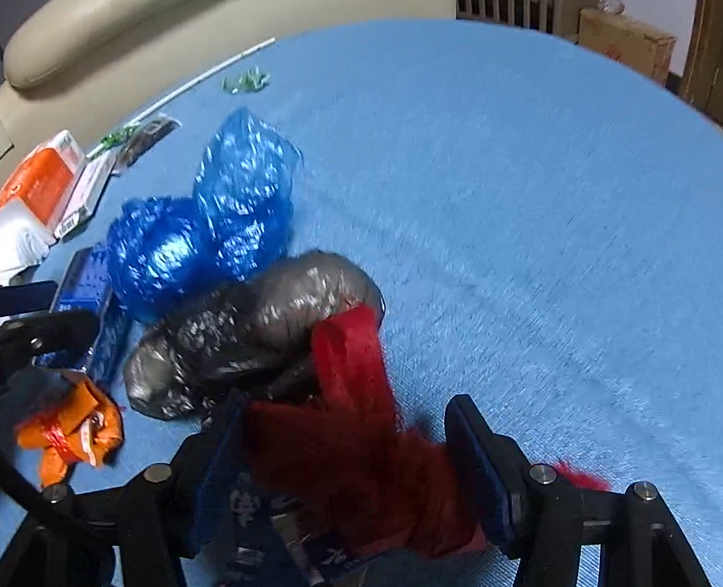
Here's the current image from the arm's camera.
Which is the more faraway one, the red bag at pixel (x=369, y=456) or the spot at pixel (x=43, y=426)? the spot at pixel (x=43, y=426)
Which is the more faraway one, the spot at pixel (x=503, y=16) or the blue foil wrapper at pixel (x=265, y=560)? the spot at pixel (x=503, y=16)
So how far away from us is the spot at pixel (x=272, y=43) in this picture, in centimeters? 48.7 cm
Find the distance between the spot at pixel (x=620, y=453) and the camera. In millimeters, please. 126 mm
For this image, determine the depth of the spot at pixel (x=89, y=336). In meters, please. 0.152 m
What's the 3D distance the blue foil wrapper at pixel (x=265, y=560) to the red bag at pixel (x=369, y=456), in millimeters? 73 mm
